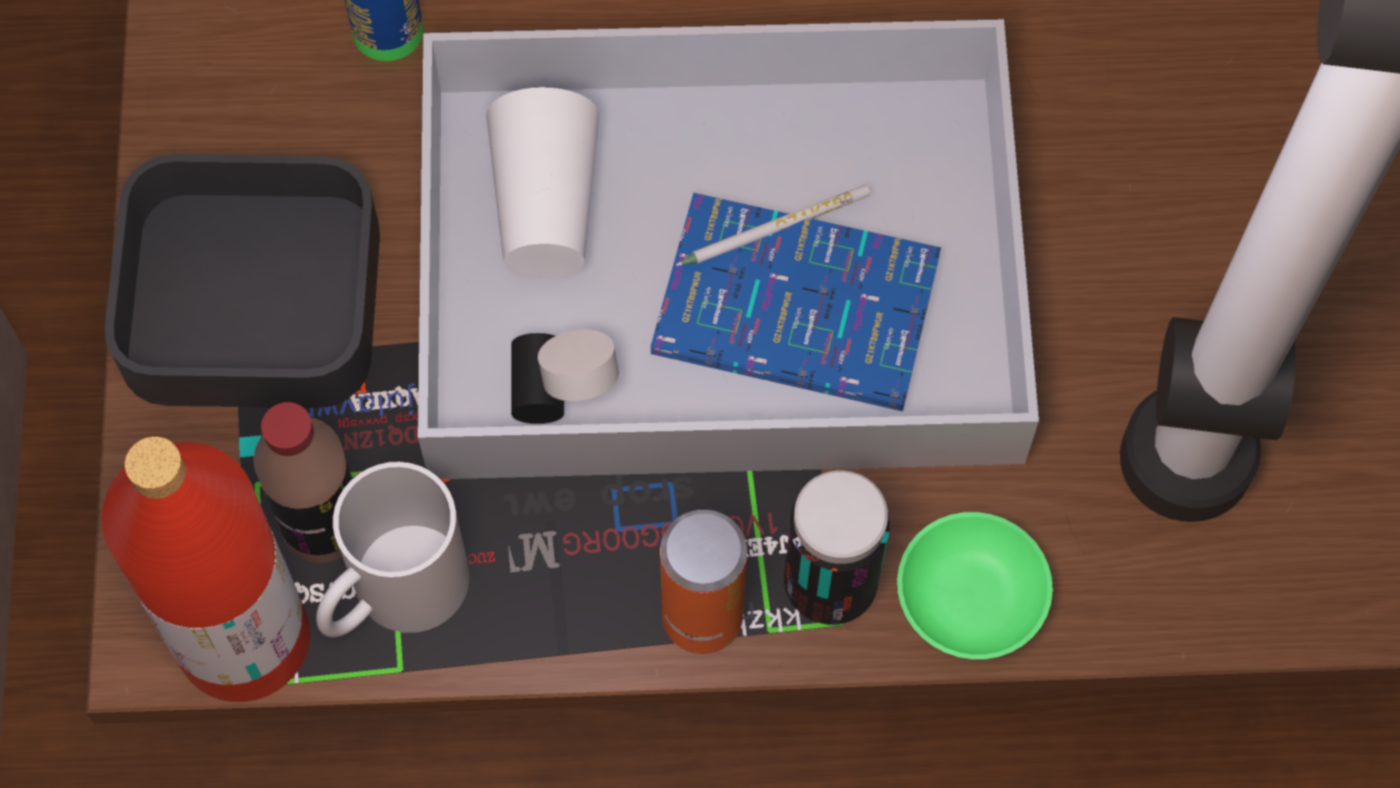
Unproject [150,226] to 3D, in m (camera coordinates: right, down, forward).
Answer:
(-0.383, -0.117, 1.819)

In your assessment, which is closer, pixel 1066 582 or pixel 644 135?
pixel 1066 582

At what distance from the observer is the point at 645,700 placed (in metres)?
1.709

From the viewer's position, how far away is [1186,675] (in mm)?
1702

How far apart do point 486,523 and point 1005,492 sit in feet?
1.139

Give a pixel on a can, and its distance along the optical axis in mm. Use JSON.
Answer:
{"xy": [703, 581], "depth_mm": 1581}

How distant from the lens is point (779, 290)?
1.787 meters

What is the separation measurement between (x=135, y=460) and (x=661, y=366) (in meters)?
0.459

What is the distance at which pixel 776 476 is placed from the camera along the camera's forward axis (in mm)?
1751

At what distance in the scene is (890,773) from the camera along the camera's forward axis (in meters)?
2.344

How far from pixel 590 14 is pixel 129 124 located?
338mm

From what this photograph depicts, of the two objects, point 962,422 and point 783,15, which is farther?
point 783,15

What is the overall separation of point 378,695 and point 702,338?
32.4 cm

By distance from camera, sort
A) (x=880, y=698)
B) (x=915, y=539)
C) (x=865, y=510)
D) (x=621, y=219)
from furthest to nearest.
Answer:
1. (x=880, y=698)
2. (x=621, y=219)
3. (x=915, y=539)
4. (x=865, y=510)

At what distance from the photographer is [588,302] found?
179.8cm

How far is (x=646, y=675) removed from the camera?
1.698 m

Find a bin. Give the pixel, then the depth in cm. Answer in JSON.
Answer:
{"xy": [244, 281], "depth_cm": 180.3}

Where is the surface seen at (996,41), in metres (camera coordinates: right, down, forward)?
(0.204, -0.243, 1.800)

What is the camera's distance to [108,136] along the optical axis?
2594 mm
